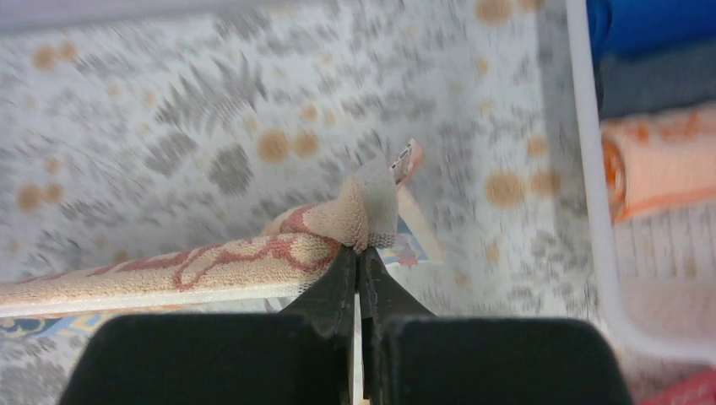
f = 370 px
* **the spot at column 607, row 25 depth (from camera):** 0.303 m
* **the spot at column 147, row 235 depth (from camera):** 0.450 m
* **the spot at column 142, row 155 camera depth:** 0.467 m
